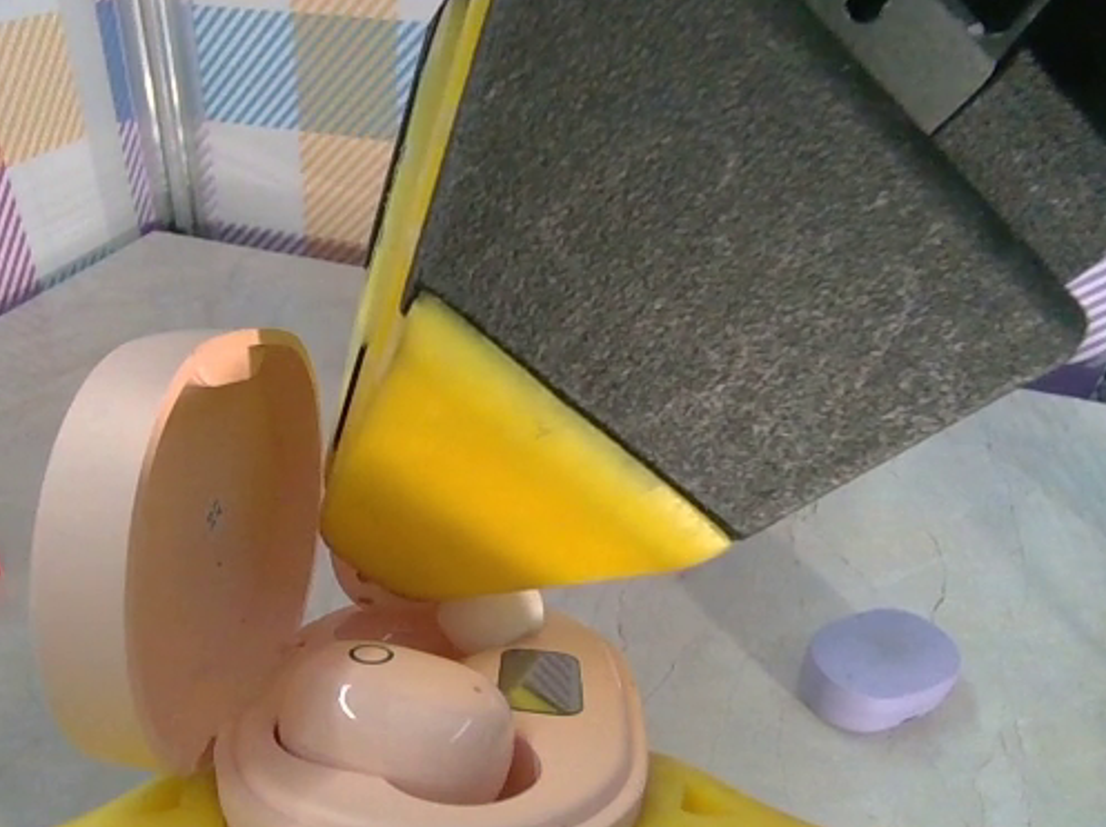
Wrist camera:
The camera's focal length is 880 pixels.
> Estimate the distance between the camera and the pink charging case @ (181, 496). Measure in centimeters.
7.5 centimeters
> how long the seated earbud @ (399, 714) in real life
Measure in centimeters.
2.1 centimeters
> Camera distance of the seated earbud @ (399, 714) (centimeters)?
7.2 centimeters
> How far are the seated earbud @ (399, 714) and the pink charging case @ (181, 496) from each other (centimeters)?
2.6 centimeters
